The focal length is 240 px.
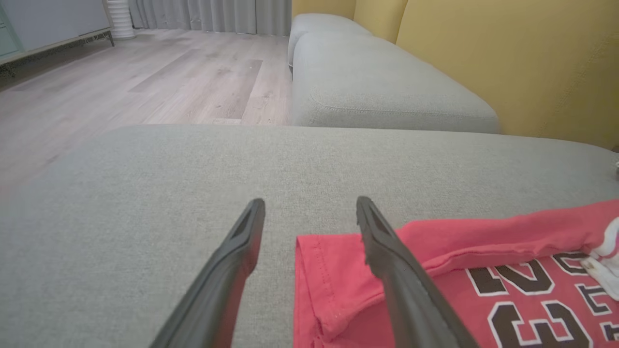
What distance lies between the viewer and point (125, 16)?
7.883ft

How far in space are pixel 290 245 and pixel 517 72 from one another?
82.5cm

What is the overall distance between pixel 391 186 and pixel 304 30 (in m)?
1.574

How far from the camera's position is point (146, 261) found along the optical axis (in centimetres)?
18.9

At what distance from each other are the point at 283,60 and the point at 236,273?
239.6cm

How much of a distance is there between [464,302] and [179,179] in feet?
0.980

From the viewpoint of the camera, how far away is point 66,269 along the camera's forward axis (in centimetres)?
18.1

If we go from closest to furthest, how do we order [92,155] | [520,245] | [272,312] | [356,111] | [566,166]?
[272,312]
[520,245]
[92,155]
[566,166]
[356,111]

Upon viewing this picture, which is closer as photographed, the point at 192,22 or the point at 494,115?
the point at 494,115

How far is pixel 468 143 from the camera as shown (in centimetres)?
38.4

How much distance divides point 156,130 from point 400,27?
151.1 cm

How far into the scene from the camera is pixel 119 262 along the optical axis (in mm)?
188

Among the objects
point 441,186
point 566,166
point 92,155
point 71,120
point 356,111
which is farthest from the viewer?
point 71,120

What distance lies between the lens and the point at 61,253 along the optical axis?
191mm

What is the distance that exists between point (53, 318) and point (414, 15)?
1.621m

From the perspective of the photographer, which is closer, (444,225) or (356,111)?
(444,225)

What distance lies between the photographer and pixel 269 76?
179.4 cm

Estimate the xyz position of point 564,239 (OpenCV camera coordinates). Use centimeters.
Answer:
(23.6, 5.1, 20.5)

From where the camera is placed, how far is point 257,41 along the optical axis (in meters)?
2.775

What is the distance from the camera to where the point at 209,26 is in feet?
10.170

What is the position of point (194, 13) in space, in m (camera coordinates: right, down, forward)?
(-1.498, -2.232, 2.993)

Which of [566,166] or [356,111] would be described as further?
[356,111]

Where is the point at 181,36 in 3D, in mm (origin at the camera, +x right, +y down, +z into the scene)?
(-1540, -1792, 2784)
